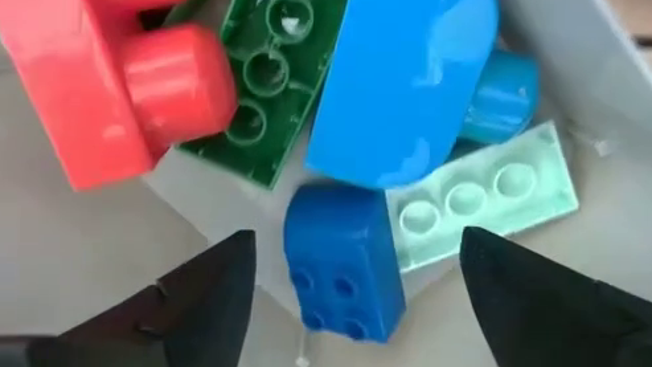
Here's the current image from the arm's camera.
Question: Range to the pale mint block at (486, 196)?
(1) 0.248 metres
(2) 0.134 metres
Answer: (2) 0.134 metres

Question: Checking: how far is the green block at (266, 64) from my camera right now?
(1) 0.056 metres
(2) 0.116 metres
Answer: (2) 0.116 metres

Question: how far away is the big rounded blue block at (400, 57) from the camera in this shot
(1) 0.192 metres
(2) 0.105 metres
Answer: (2) 0.105 metres

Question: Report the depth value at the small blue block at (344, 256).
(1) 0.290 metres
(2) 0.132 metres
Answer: (2) 0.132 metres

